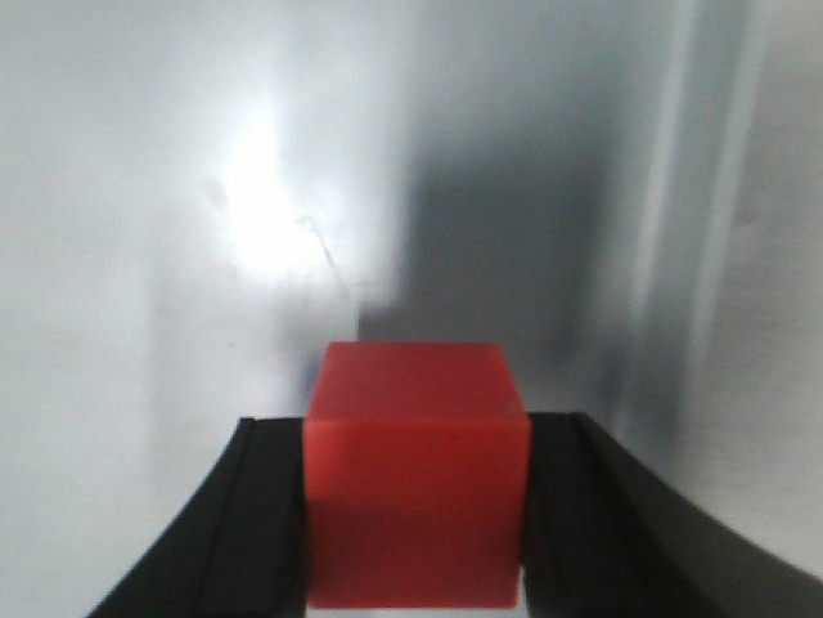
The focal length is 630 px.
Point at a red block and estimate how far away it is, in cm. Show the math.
Location: (418, 430)
Opposite edges: (305, 475), (526, 475)
Size in the image = 526 - 305 = 221 px
Real size ≈ 3.2 cm
Distance from the camera = focal length * real size / size in the image = 630 * 3.2 / 221 = 9.1 cm
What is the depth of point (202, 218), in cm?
15.3
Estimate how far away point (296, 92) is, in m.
0.144
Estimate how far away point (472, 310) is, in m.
0.158
